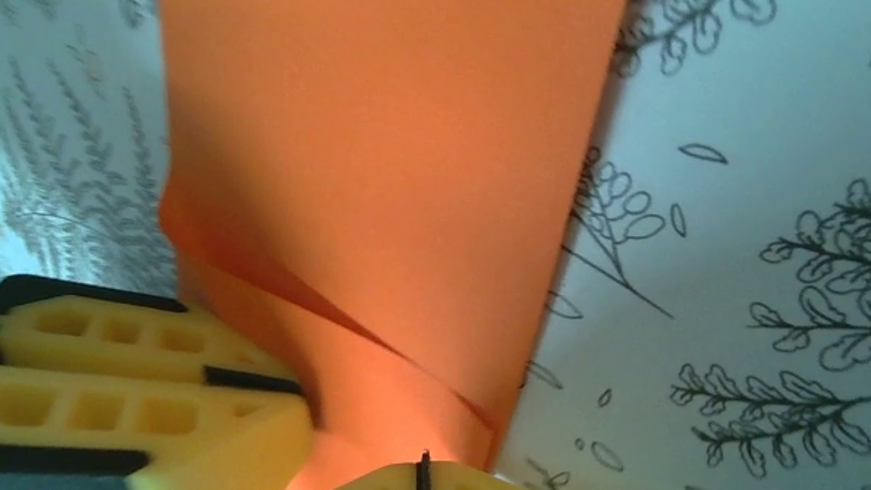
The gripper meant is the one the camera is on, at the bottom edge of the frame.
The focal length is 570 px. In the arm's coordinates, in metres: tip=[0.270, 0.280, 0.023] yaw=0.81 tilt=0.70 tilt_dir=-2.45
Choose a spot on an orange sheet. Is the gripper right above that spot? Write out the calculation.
Orange sheet: at (384, 84)
Where the gripper would land: (461, 456)
Offset right in the image: about -0.013 m
Offset up in the image: about 0.062 m
Image right, in the arm's axes = (cos(yaw), sin(yaw)) = (cos(0.81), sin(0.81)) = (0.689, 0.724)
Image up, in the arm's axes = (-sin(yaw), cos(yaw)) = (-0.724, 0.689)
Move = offset right * image right + offset up * image up = -0.013 * (0.689, 0.724) + 0.062 * (-0.724, 0.689) = (-0.054, 0.033) m
Target = tip + move = (0.270, 0.280) + (-0.054, 0.033) = (0.216, 0.313) m
Length of the move = sqrt((-0.054)^2 + 0.033^2) = 0.063 m
Lined up (within 0.02 m)? 0.063 >= 0.02, so no
